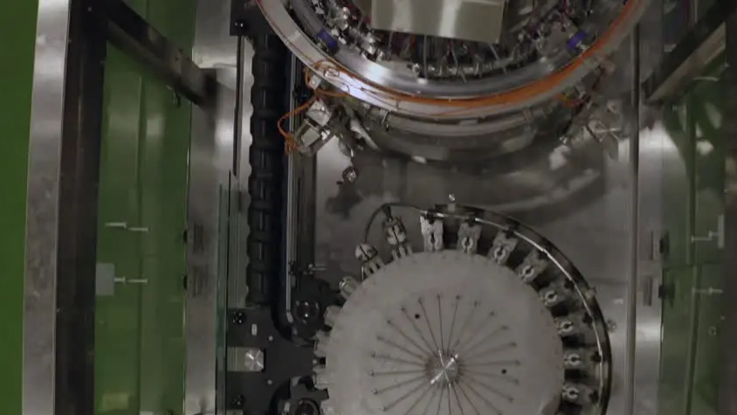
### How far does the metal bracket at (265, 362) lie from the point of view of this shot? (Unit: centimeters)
253.8 centimeters

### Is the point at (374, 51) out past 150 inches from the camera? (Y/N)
N

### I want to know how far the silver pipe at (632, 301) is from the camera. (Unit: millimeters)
2757 millimeters

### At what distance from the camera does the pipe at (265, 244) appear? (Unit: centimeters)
252.1 centimeters

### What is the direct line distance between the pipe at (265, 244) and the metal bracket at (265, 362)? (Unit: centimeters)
35.2 centimeters

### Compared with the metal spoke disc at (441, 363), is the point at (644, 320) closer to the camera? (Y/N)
N

